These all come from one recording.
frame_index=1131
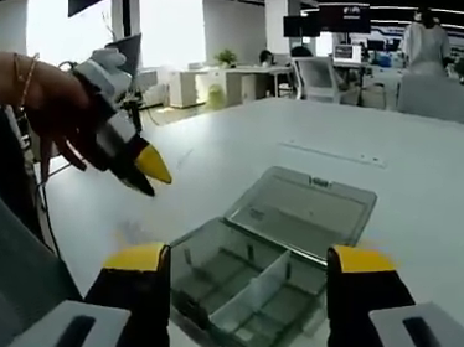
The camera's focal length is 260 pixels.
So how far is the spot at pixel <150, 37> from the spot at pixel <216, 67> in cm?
around 137 cm

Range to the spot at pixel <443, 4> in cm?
around 317 cm

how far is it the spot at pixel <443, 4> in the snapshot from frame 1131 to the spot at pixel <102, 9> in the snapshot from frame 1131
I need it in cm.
around 663 cm

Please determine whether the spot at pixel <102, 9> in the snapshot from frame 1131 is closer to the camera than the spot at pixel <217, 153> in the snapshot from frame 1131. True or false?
false

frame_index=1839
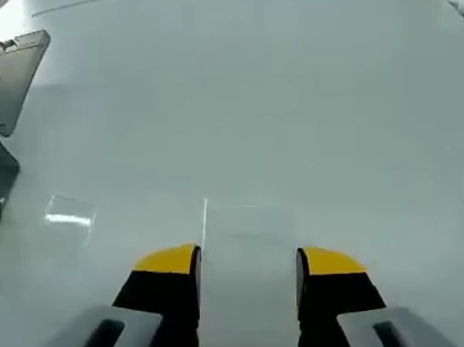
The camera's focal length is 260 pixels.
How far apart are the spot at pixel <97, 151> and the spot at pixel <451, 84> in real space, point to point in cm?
around 40 cm

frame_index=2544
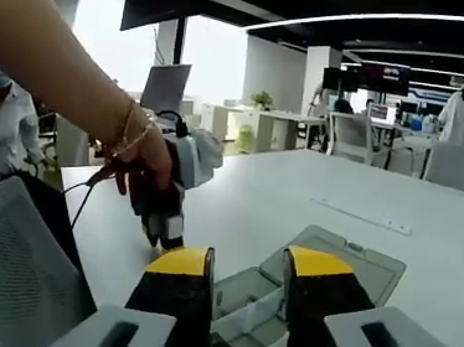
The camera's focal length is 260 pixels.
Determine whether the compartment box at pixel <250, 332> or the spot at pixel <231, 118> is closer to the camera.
the compartment box at pixel <250, 332>

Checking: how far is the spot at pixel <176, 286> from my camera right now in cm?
around 8 cm

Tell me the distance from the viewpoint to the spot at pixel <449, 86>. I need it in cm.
around 409 cm

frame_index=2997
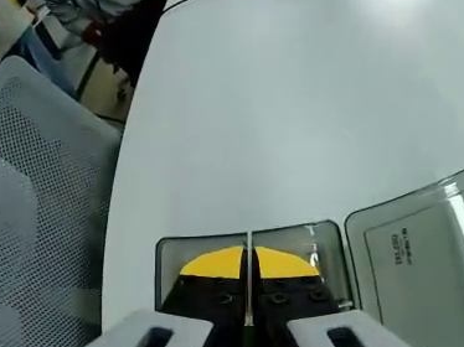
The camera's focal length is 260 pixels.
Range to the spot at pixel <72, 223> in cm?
around 23 cm

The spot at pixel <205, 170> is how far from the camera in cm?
around 24 cm

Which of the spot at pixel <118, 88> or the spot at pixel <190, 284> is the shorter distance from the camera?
the spot at pixel <190, 284>

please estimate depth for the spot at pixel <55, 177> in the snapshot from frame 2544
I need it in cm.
around 236 cm

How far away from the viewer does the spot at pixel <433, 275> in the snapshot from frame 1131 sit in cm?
around 23 cm

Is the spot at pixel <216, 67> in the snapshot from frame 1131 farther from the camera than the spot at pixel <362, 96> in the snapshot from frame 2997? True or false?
true

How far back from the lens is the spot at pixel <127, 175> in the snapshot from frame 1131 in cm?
around 29 cm

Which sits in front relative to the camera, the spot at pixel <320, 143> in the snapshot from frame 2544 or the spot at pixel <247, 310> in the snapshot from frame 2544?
the spot at pixel <247, 310> in the snapshot from frame 2544

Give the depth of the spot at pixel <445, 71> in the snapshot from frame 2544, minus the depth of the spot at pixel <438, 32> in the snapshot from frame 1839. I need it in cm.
376 cm

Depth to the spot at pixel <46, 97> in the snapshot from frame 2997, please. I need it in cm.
around 21 cm

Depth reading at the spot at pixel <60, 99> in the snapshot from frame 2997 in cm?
around 22 cm

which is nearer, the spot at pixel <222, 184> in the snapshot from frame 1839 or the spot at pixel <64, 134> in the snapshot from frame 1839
the spot at pixel <222, 184> in the snapshot from frame 1839

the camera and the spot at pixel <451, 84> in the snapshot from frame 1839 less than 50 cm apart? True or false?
true

